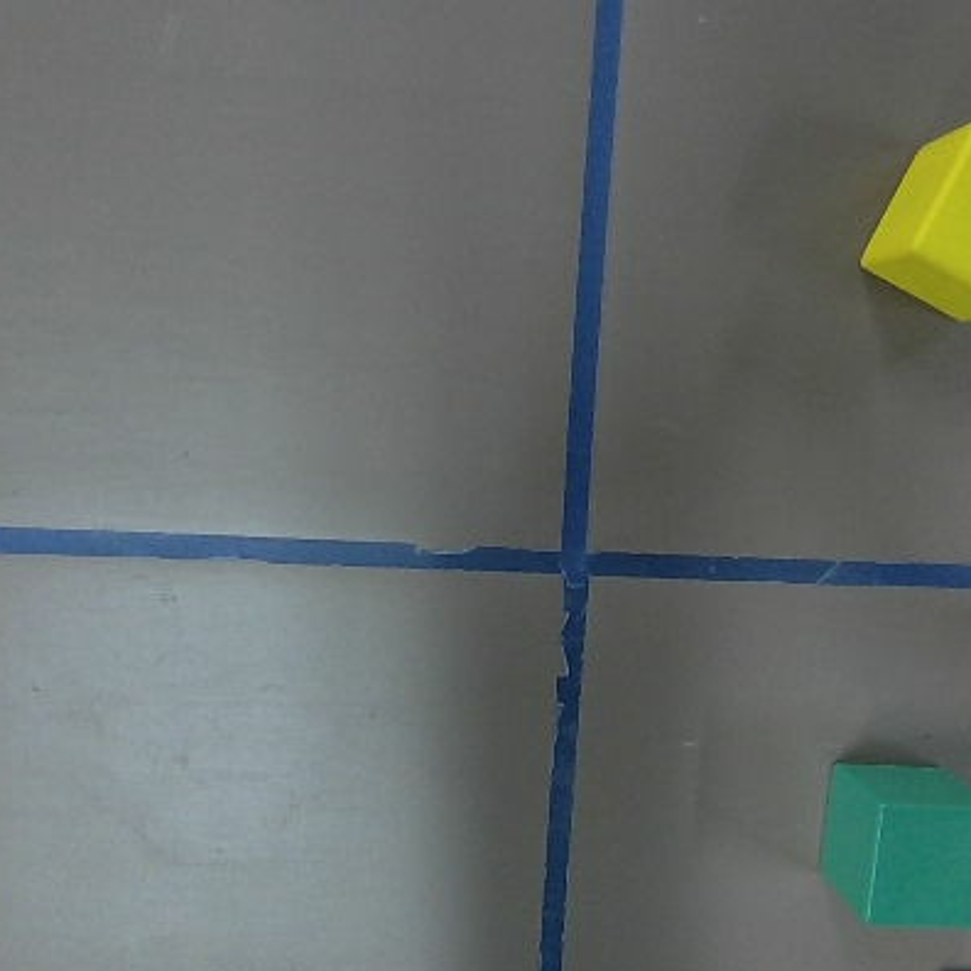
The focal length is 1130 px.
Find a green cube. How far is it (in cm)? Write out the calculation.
Location: (910, 834)
Edges: (905, 924), (916, 768)
Span in pixels = √((916 − 905)² + (924 − 768)²) = 156 px
Actual span ≈ 6.3 cm
Distance = focal length × actual span ÷ span in pixels = 1130 × 6.3 ÷ 156 = 45.6 cm
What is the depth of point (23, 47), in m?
0.402
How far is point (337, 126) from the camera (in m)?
0.414
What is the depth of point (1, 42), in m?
0.401
